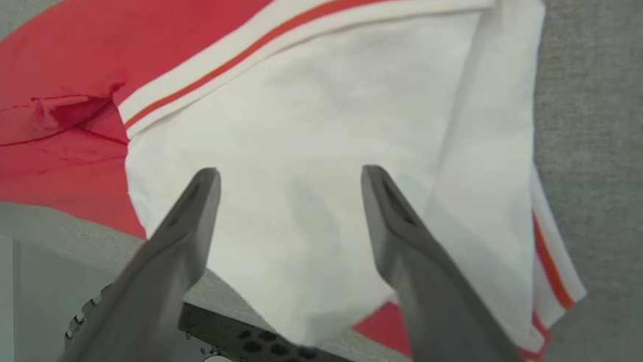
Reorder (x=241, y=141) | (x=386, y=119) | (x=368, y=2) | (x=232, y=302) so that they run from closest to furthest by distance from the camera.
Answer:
(x=368, y=2) < (x=386, y=119) < (x=241, y=141) < (x=232, y=302)

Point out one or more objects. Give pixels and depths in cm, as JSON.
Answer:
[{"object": "white panel", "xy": [305, 127], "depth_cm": 13.2}]

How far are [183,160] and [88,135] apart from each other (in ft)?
0.299

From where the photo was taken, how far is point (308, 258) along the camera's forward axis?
14.7cm

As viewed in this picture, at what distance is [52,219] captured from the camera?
0.266 m

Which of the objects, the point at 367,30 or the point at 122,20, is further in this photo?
the point at 122,20

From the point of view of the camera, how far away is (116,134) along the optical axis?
19.3 cm

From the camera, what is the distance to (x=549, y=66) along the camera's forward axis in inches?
4.56

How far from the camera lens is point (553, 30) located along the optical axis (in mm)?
114

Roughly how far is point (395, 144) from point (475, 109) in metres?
0.026

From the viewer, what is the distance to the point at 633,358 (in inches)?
4.86

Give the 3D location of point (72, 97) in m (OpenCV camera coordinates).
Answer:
(-0.130, -0.043, 0.174)

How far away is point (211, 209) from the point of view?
94 millimetres

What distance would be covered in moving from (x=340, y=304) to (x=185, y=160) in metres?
0.087

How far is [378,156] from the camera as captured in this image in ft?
0.422

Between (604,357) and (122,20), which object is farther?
(122,20)

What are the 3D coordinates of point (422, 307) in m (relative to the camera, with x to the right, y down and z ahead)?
(0.019, 0.024, 0.074)

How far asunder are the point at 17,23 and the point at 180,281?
1.014 ft
